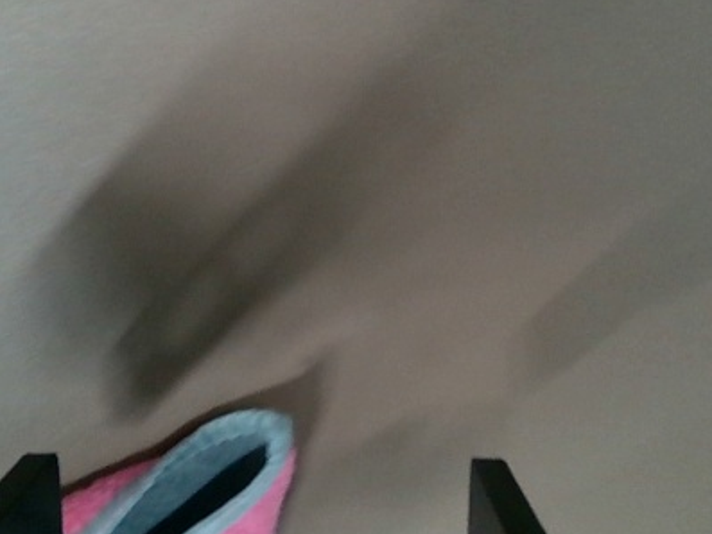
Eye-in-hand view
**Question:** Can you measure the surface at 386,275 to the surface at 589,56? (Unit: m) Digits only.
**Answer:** 0.062

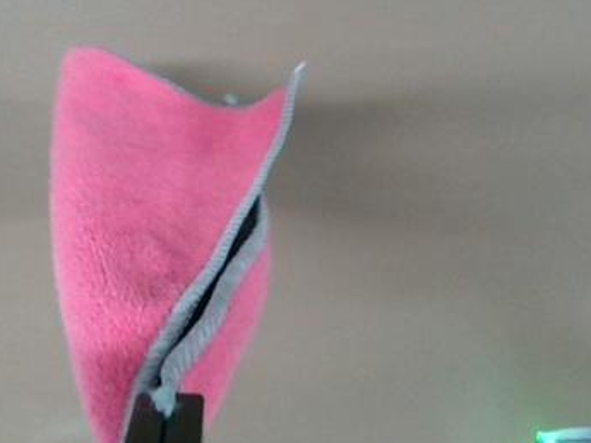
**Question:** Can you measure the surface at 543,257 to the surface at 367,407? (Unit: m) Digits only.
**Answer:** 0.210

